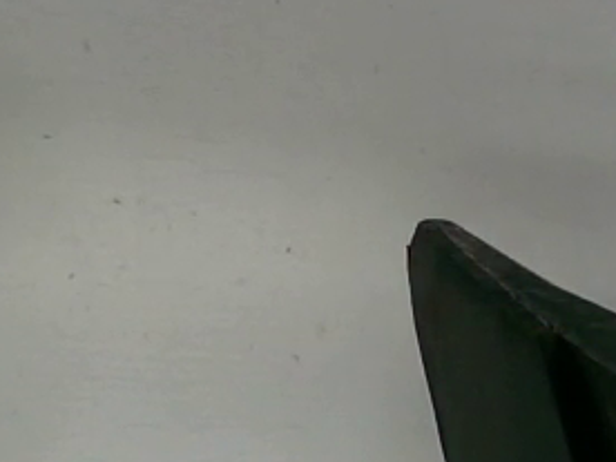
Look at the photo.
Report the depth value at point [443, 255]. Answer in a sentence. The distance from the camera to point [443, 255] comes out to 13.4 cm.
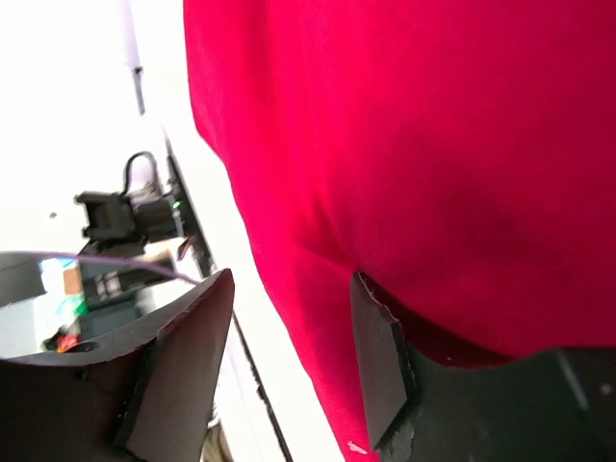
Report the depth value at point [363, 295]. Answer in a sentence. The distance from the camera to point [363, 295] comes out to 12.3 cm.
